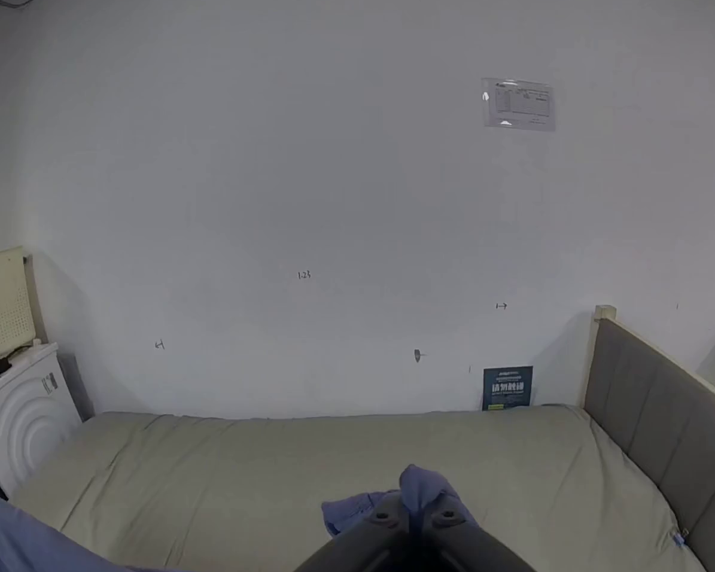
Taking pixel (543, 422) as the reference, pixel (179, 353) is farther away by 0.341 m.
Out of pixel (434, 70) and pixel (634, 536), closest to the camera is pixel (634, 536).
The direct distance between pixel (179, 353) and pixel (690, 286) works out to 1.977 m.
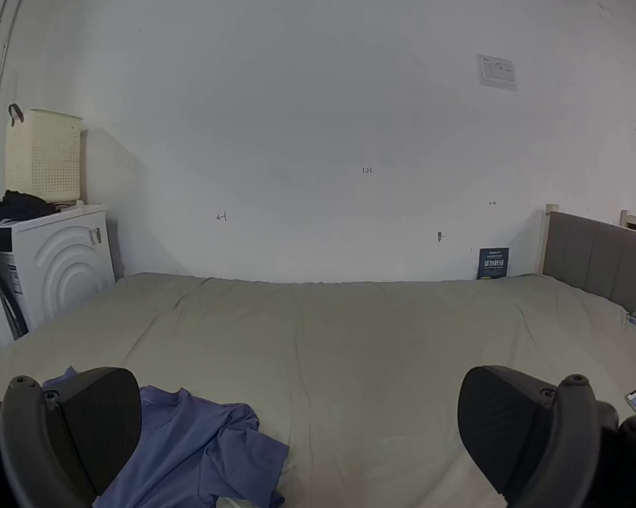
The direct distance between pixel (262, 252) and pixel (275, 218) works out to 0.164 m.
